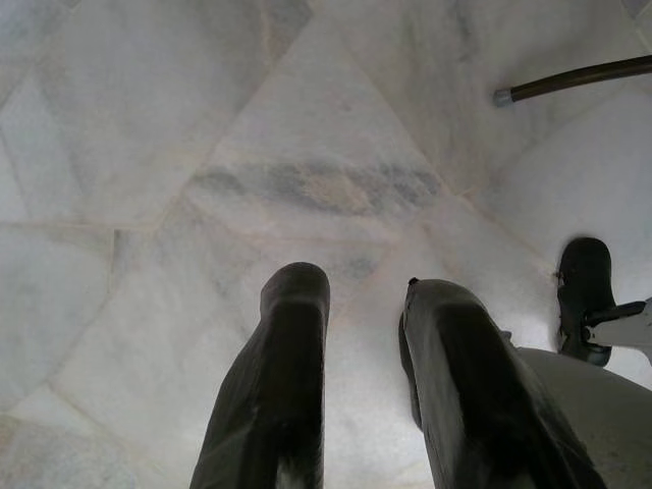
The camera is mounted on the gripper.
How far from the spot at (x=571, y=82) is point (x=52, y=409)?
~89.2 centimeters
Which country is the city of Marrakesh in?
Marrakesh is in Morocco.
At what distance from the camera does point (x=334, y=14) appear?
~61.6 centimeters
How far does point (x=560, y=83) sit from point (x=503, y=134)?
~9.9 centimeters
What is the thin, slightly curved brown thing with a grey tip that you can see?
It looks like a brown rod or tube with a grey cap on its end.
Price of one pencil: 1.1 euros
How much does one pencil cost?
One pencil costs 1.1 euros.
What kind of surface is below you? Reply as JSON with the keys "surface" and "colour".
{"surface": "stone floor", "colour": "pale grey and white"}
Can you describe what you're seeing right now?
I'm looking down past my two dark gripper fingers at a pale stone floor, with a brown rod at the upper right and a black, rounded foot-like object attached to a grey piece at the right.
